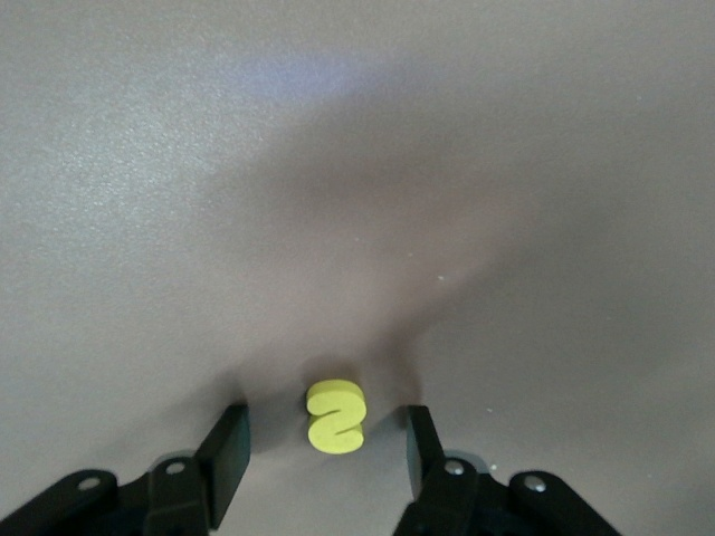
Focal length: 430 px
(1) Which one is closer up, the surface at (89, 168) or the surface at (350, 475)?
Solution: the surface at (89, 168)
(2) Guess how far the surface at (561, 158) is from the lens. [centimetres]
Solution: 13.8 cm
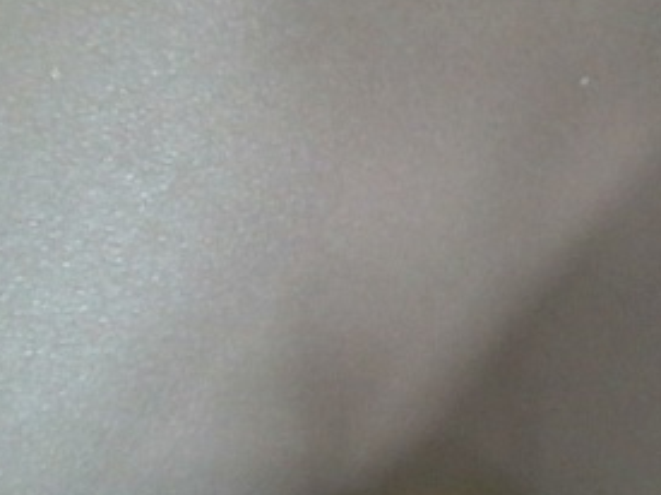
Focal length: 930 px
(3) Guess how far the surface at (328, 169) is from the lens. [centimetres]
Solution: 14.7 cm
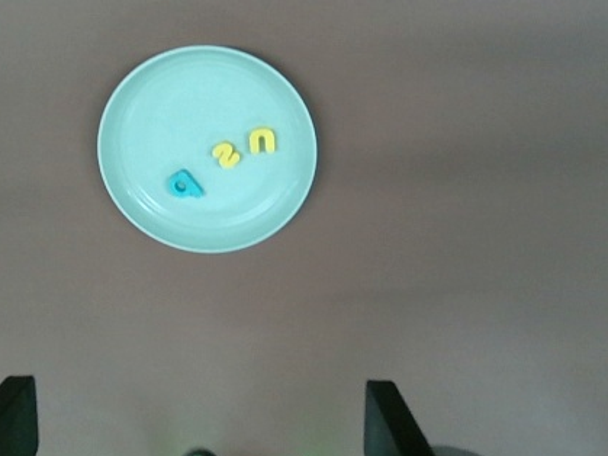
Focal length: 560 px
(4) Guess how far the surface at (270, 411) is from the lens. [centimetres]
Solution: 67.9 cm
